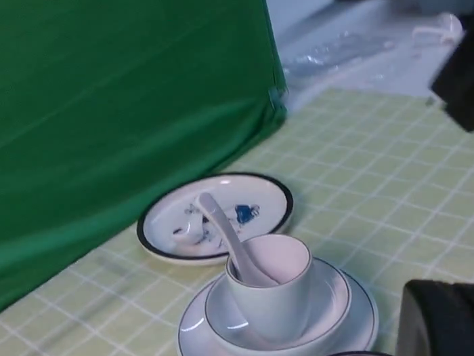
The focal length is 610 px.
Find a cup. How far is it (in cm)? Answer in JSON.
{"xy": [274, 305], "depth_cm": 49.3}
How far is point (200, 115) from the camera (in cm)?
84.9
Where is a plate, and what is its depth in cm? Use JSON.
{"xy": [256, 200], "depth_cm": 76.1}
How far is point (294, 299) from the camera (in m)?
0.492
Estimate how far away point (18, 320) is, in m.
0.650
